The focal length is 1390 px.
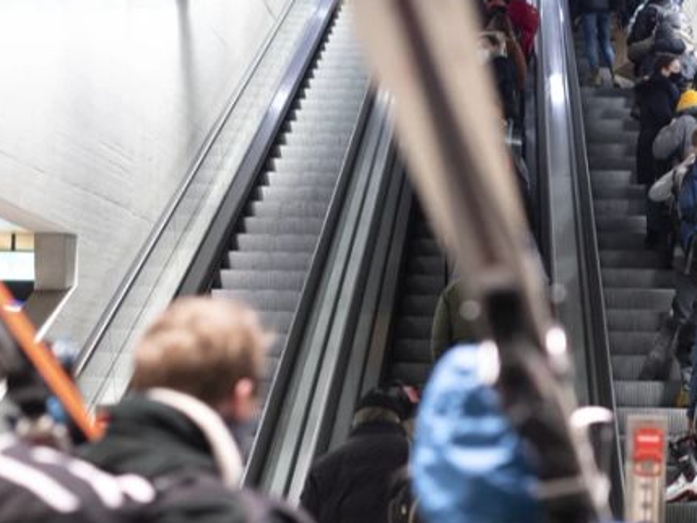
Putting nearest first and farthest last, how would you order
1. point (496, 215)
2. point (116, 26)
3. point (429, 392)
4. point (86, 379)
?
point (496, 215) → point (429, 392) → point (86, 379) → point (116, 26)

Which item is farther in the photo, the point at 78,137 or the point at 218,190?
the point at 218,190

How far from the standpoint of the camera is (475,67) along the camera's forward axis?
1583mm

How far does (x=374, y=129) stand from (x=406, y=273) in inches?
78.6

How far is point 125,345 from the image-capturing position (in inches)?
359

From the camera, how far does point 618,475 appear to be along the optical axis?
274 inches

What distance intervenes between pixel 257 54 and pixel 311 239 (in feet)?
11.6

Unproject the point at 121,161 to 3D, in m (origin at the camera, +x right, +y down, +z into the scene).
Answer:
(-1.67, -0.73, 10.36)

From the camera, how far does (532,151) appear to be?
12.2 metres

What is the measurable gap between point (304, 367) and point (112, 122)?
2.55m

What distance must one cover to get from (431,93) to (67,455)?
0.95 metres

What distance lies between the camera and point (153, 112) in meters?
11.1

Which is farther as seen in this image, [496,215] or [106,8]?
[106,8]

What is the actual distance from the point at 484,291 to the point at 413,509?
3088 millimetres

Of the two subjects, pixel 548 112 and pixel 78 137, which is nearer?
pixel 78 137

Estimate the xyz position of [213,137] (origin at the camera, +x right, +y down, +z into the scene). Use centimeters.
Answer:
(-118, -109, 1231)

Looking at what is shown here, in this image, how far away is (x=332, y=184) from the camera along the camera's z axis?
1183 cm

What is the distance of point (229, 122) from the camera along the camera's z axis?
12828mm

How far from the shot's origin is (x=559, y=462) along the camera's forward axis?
5.48 feet

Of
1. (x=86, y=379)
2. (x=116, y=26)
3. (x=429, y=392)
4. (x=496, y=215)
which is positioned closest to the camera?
(x=496, y=215)

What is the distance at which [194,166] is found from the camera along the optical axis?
38.4 feet

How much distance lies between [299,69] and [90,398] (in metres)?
6.21

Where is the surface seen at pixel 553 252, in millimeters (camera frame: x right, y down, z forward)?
(1353, -59, 9138)
